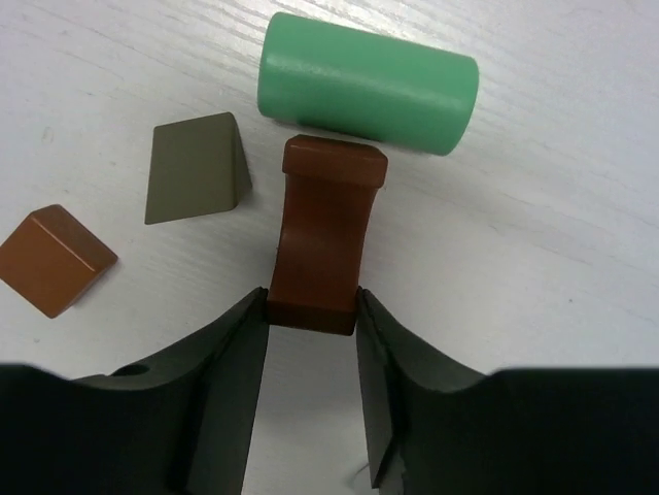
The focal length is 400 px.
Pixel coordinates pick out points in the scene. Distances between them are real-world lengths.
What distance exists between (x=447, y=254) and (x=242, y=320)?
0.084 meters

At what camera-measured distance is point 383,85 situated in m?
0.108

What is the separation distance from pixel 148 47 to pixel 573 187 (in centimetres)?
15.6

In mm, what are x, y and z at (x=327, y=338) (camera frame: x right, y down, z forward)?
(-1, 35, 167)

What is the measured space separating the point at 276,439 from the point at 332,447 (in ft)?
0.085

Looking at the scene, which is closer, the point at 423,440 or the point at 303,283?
the point at 423,440

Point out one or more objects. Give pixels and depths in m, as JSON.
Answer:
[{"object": "brown arched block", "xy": [324, 237], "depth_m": 0.134}, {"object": "grey-olive wedge", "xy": [196, 167], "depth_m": 0.129}, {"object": "brown cube", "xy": [54, 258], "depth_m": 0.140}, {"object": "green cylinder", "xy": [368, 83], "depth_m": 0.108}]

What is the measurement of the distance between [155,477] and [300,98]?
9.3 cm

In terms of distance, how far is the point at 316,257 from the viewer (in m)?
0.135

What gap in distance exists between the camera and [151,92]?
136mm

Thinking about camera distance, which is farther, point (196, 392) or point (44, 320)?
point (44, 320)

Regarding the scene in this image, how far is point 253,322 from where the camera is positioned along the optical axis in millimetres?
119

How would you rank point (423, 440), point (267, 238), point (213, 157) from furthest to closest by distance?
1. point (267, 238)
2. point (213, 157)
3. point (423, 440)

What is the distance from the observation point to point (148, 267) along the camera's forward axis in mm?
157

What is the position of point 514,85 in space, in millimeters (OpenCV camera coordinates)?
(63, -57, 135)

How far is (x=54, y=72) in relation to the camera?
0.134 metres

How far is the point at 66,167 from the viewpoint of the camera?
5.68 inches

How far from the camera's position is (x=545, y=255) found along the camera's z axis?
0.509 feet
